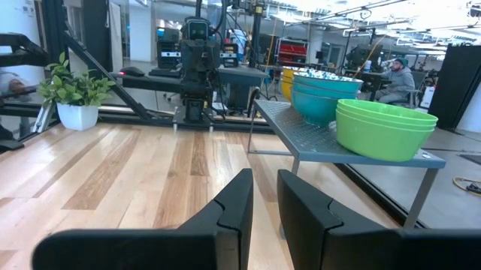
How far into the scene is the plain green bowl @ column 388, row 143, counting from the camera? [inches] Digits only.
11.5
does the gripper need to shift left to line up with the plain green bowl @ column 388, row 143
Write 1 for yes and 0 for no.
0
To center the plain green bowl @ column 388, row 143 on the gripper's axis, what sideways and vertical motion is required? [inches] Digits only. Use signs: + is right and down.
(6.5, 2.1)
